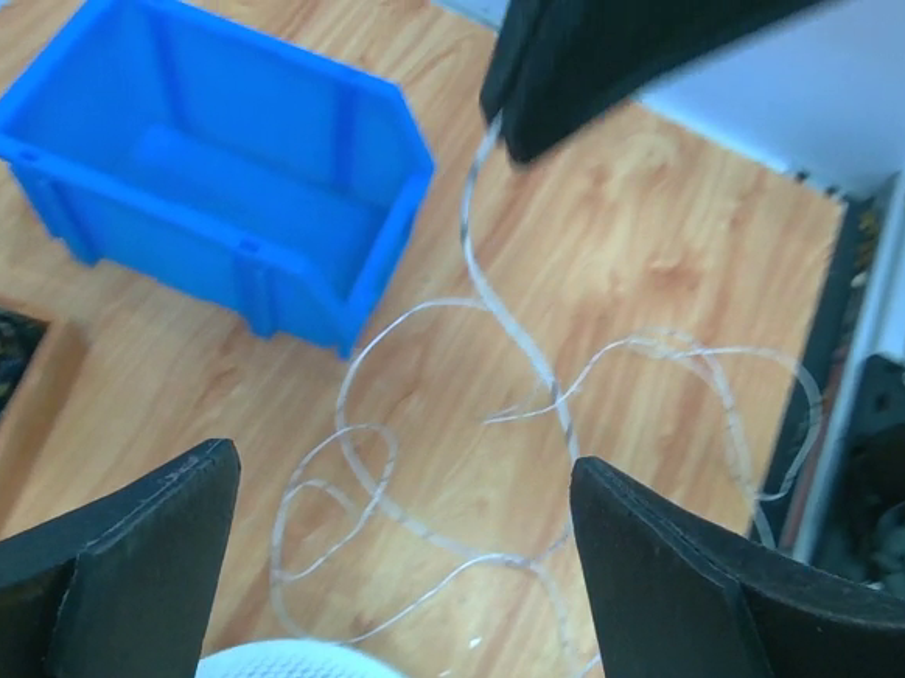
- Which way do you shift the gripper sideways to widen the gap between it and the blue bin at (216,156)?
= right
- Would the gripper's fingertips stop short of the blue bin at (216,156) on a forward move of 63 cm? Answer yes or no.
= No.
